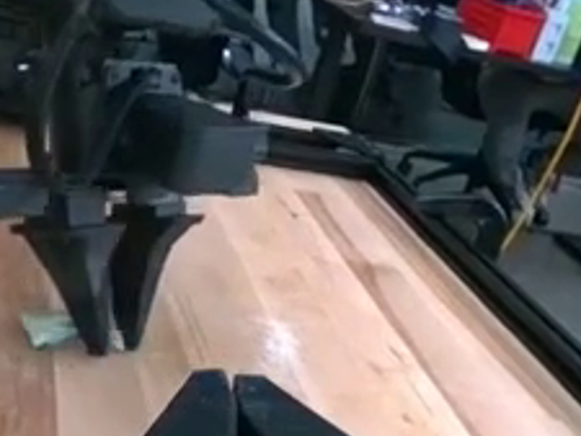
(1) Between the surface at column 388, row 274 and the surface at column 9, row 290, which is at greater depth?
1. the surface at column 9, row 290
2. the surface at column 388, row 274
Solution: 2
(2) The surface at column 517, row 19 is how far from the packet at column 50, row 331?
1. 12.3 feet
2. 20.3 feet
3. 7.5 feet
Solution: 3
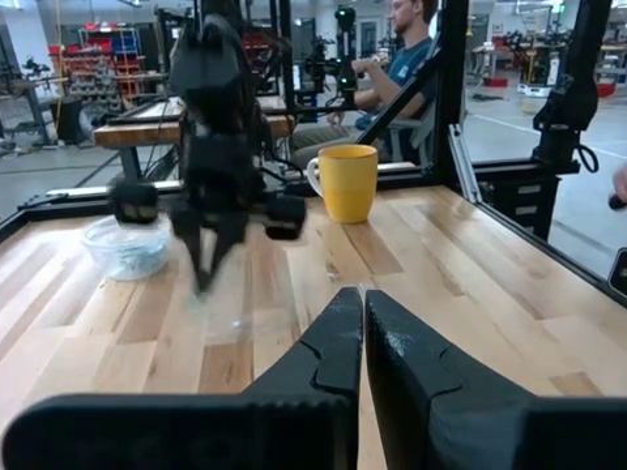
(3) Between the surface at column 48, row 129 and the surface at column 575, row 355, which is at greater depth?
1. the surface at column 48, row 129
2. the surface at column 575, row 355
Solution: 1
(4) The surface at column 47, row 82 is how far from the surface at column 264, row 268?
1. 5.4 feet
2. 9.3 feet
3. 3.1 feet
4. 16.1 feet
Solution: 4
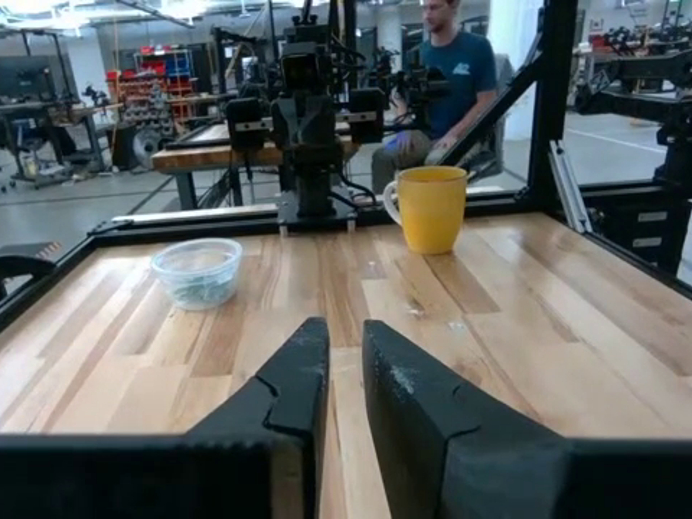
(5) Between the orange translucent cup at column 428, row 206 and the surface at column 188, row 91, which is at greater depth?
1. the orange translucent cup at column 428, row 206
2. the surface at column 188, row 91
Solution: 2
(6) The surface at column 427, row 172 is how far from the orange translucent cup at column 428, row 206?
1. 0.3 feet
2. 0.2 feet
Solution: 2
